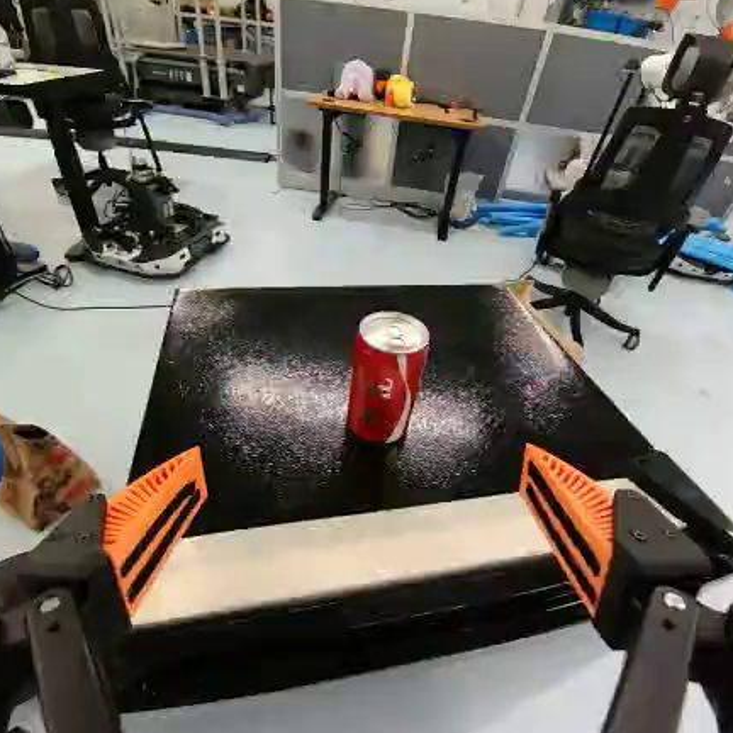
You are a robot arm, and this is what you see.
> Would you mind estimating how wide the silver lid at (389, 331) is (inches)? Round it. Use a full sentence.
The true width of the silver lid at (389, 331) is 2 inches.
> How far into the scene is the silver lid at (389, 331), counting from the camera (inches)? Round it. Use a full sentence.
The depth of the silver lid at (389, 331) is 12 inches.
